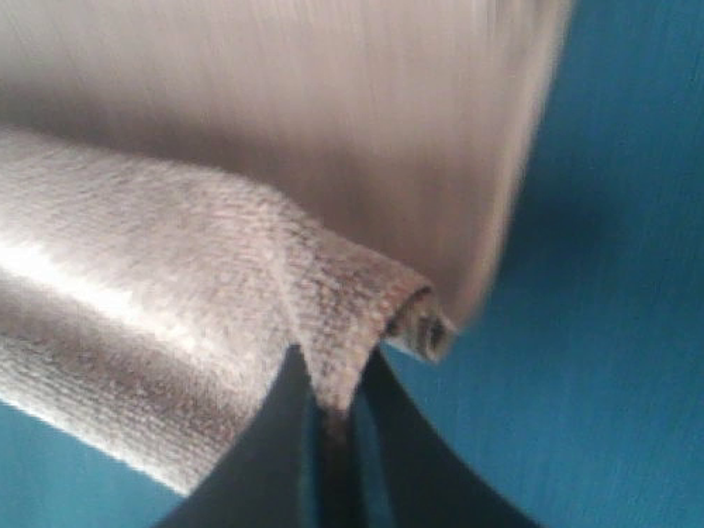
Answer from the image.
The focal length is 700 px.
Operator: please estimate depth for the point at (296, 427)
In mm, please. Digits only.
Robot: 90
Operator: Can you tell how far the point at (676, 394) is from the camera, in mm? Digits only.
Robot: 178
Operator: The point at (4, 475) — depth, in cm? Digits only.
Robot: 27.7
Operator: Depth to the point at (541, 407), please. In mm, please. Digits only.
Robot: 191
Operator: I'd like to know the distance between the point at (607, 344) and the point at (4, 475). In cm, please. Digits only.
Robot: 22.8
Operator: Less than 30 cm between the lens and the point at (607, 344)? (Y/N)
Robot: Y
